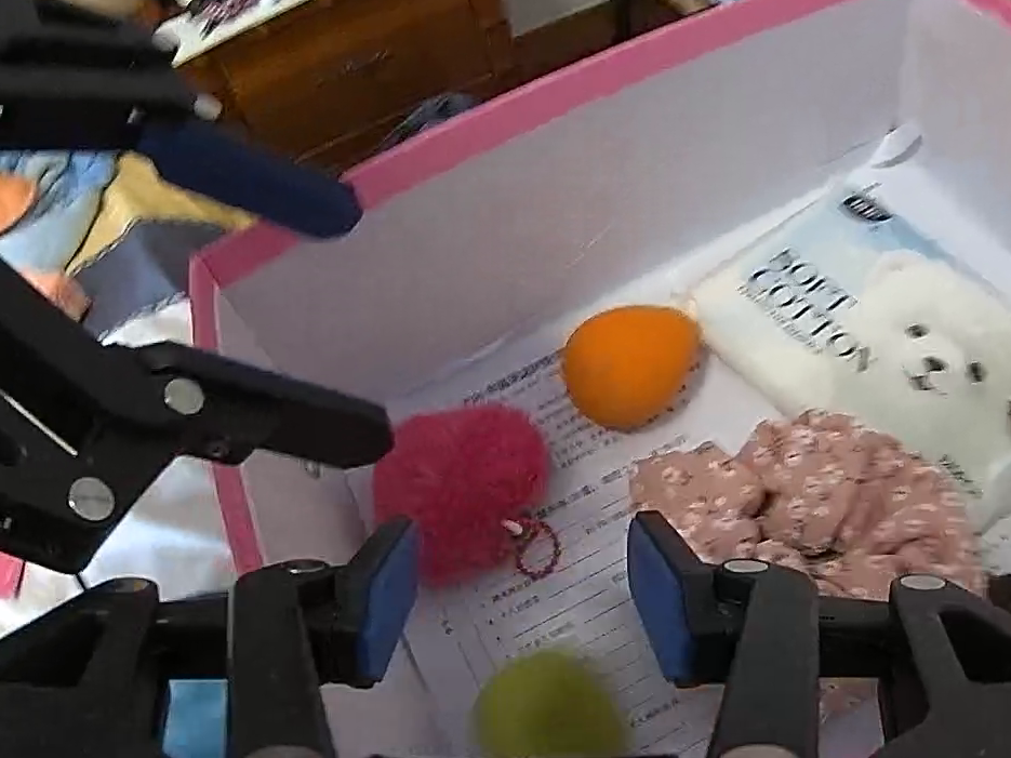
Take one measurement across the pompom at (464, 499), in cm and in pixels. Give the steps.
True size ≈ 5.4 cm
Edges: (450, 412), (476, 573)
Size in pixels = √((476 - 450)² + (573 - 412)²) = 163 px
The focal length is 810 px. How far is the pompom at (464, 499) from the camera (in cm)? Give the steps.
Distance = focal length · true size / size in pixels = 810 · 5.4 / 163 = 26.8 cm
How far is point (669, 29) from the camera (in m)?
0.244
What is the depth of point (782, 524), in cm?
21.7
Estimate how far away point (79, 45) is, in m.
0.161
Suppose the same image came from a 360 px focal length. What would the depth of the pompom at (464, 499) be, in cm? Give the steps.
Distance = focal length · true size / size in pixels = 360 · 5.4 / 163 = 11.9 cm
